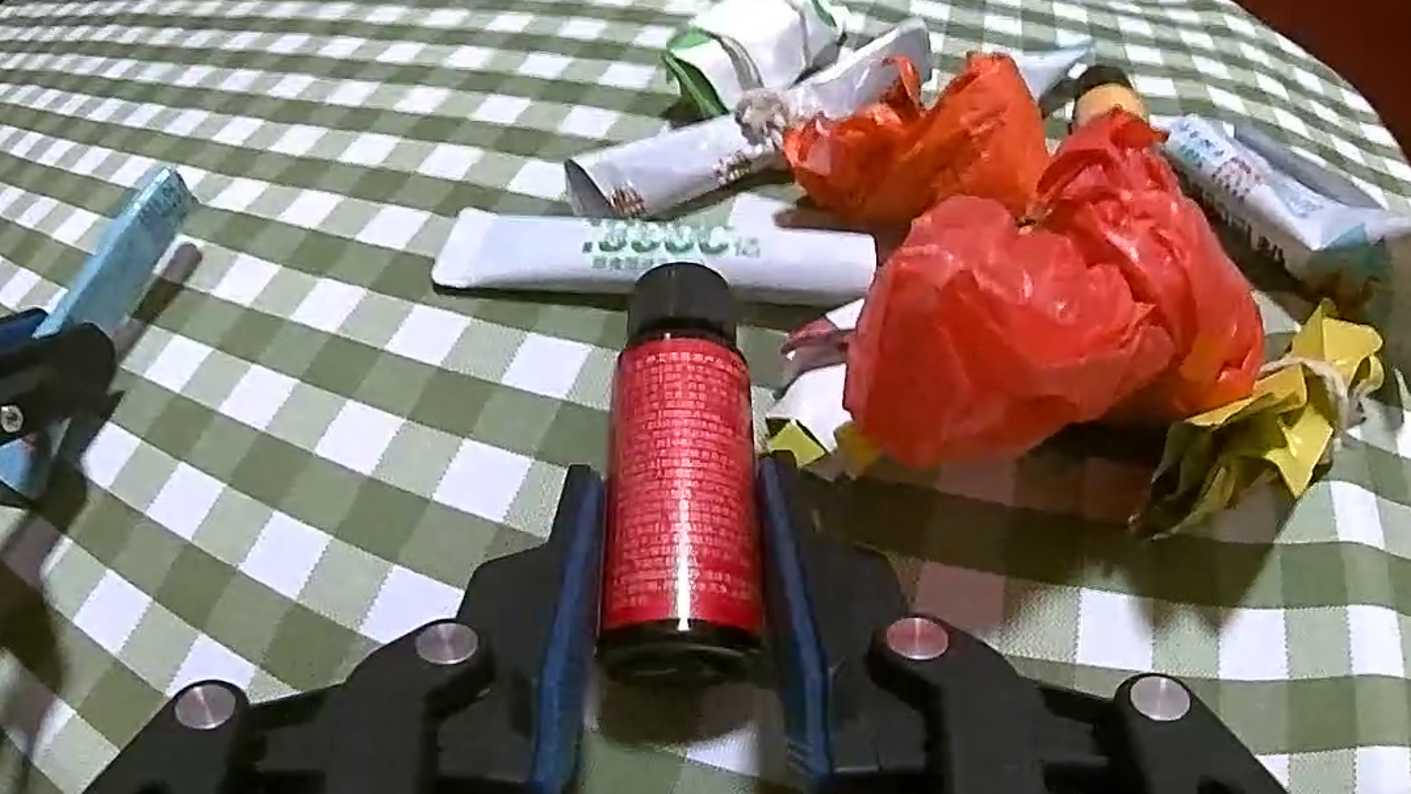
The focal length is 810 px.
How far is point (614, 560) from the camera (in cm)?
10.8
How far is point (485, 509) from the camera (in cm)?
13.6
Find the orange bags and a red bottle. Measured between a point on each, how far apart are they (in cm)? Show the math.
Orange bags: pixel (1049, 300), depth ~ 9.6 cm
Red bottle: pixel (681, 484), depth ~ 11.2 cm
Gap in the image plane ~ 5.4 cm
Depth gap = 11.2 - 9.6 = 1.6 cm
Straight-line distance = sqrt(gap in the image plane**2 + depth gap**2) = sqrt(5.4**2 + 1.6**2) = 5.6 cm
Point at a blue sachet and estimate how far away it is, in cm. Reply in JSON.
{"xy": [122, 260], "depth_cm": 15.8}
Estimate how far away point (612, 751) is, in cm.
10.6
